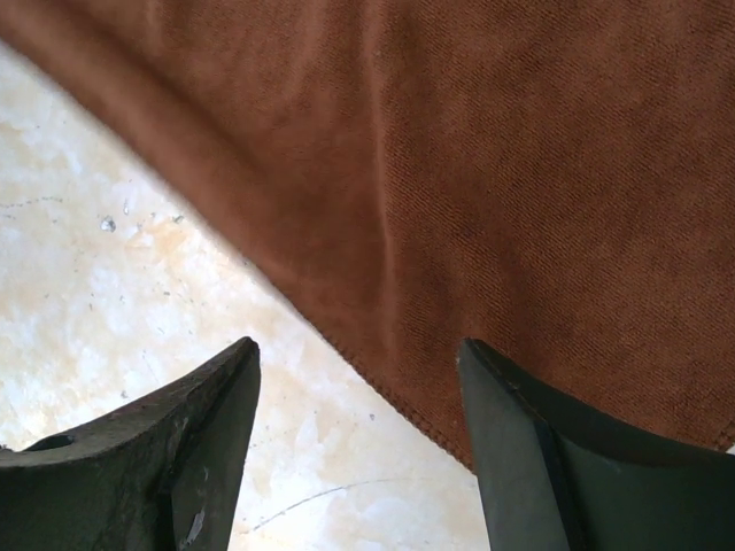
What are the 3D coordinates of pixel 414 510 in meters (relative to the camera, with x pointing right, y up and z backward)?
(0.021, -0.105, -0.219)

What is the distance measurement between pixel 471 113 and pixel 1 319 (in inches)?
11.14

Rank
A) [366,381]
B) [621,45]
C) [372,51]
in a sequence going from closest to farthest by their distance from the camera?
1. [621,45]
2. [372,51]
3. [366,381]

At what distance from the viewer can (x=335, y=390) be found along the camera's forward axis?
0.733 ft

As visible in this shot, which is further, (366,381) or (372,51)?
(366,381)

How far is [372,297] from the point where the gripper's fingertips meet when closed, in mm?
60

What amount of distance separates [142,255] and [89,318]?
0.052 metres

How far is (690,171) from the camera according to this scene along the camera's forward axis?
0.167 m

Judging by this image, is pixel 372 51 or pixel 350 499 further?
pixel 350 499

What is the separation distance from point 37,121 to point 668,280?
0.994 feet

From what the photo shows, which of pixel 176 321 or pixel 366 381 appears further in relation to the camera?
pixel 176 321

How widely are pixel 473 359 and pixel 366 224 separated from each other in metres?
0.094

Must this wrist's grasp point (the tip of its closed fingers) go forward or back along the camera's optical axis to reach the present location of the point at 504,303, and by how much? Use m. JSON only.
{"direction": "forward", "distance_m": 0.043}

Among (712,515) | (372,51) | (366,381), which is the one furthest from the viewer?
(366,381)

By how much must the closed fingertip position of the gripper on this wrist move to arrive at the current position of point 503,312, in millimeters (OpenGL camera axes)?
(54, 7, -43)

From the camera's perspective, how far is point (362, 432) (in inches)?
8.74

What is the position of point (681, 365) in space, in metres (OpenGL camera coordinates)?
(0.113, -0.032, -0.175)

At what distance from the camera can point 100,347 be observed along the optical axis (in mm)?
265

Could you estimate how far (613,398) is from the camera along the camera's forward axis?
0.184 metres

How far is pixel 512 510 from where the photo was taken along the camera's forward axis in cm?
9.6

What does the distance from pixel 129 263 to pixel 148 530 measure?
204 mm

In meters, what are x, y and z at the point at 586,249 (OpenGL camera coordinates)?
(0.080, 0.009, -0.181)

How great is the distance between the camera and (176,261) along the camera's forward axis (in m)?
0.242

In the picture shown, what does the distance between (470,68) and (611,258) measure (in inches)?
3.46

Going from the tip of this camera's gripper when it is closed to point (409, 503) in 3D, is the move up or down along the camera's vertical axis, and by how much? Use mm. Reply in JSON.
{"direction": "down", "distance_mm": 80}

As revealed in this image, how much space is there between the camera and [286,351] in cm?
22.9

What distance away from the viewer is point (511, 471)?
0.097 metres
